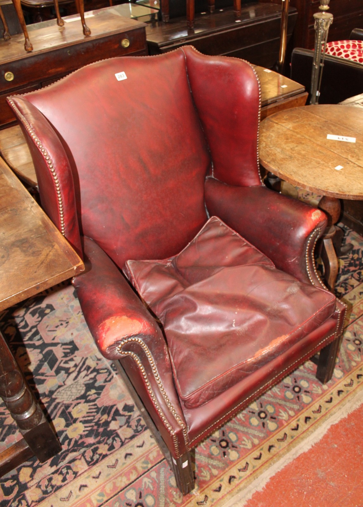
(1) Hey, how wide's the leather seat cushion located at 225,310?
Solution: 0.54 meters
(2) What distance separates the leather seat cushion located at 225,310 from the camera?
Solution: 1.87 meters
